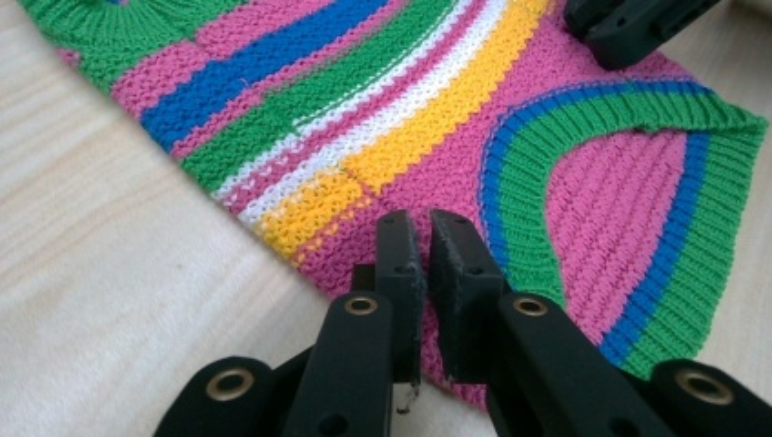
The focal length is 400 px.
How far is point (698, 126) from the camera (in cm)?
14.2
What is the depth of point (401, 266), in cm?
7.5
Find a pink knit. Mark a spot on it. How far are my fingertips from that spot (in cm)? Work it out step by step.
Where the fingertips would meet: pixel (419, 244), depth ~ 11.4 cm
Pink knit: pixel (437, 155), depth ~ 11.5 cm
Ahead = object depth - fingertip depth = 11.5 - 11.4 = 0.1 cm
Right of the fingertips ~ 0.5 cm
Down from the fingertips ~ -2.6 cm
Total distance = sqrt(ahead**2 + right**2 + down**2) = sqrt(0.1**2 + 0.5**2 + (-2.6)**2) = 2.6 cm
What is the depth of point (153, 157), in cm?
12.0
